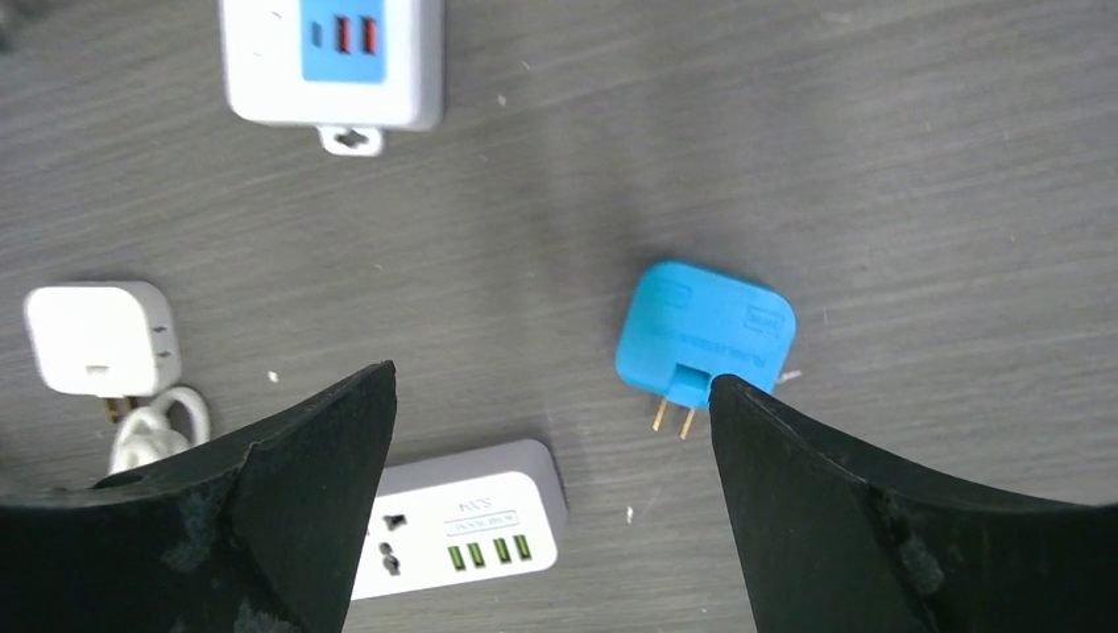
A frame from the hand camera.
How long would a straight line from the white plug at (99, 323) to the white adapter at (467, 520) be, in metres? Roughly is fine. Around 0.20 metres.
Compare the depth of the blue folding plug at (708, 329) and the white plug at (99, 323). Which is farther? The white plug.
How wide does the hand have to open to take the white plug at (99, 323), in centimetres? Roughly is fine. Around 7 centimetres.
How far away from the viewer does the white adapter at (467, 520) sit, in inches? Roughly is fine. Around 10 inches.
